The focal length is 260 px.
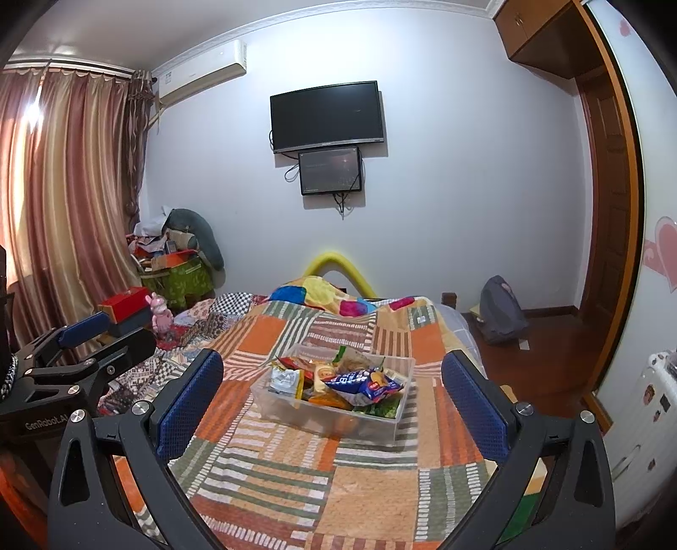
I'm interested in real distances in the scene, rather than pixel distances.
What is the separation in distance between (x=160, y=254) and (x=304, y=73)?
5.384 feet

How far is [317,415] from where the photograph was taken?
366 mm

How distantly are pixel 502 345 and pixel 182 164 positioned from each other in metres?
2.729

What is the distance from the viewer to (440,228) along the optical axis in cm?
158.2

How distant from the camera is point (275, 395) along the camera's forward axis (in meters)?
0.391

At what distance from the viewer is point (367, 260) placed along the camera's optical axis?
1744 mm

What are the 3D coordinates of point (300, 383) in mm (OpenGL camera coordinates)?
(-50, -168, -406)

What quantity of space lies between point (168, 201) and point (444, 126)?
2202 millimetres

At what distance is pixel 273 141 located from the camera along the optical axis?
1518mm

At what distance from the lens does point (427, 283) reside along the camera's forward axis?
1.717 m

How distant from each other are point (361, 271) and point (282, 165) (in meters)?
0.908

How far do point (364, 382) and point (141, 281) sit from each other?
6.396 feet

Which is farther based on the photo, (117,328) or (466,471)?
(117,328)

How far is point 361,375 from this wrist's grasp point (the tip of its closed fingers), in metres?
0.258

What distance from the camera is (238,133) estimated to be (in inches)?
63.06

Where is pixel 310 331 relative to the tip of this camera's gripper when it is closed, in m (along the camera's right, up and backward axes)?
(-0.065, -0.116, -0.668)

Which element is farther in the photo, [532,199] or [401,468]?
[532,199]

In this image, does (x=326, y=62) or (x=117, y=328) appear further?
(x=326, y=62)

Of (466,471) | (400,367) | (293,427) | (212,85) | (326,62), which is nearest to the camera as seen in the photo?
(466,471)

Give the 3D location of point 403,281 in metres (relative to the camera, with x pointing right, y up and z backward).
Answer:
(0.498, -0.004, -1.744)

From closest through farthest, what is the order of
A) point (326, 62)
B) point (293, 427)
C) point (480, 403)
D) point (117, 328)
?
1. point (480, 403)
2. point (293, 427)
3. point (117, 328)
4. point (326, 62)

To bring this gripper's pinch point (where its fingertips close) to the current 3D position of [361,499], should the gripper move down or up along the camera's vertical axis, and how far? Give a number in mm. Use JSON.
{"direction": "down", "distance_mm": 244}

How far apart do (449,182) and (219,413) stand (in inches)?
66.25

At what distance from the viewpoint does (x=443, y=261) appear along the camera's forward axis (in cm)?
164.9

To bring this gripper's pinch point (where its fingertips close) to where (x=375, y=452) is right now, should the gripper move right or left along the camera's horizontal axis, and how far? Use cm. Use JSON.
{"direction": "right", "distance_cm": 6.5}

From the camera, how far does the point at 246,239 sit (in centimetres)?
184.7

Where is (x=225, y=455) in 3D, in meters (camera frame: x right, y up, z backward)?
(-0.177, -0.292, -0.342)
